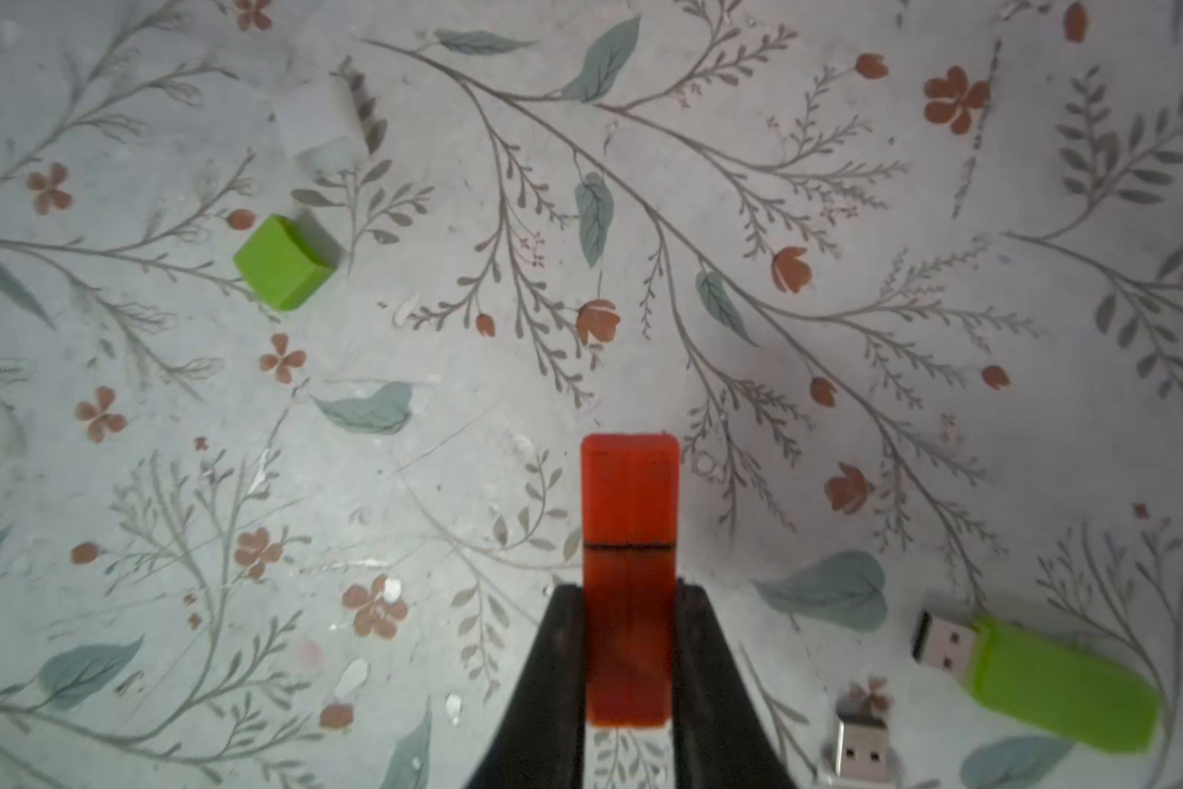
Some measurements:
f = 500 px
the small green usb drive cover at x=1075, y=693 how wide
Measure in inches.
0.8 in.

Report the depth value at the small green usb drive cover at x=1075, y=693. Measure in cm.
12.2 cm.

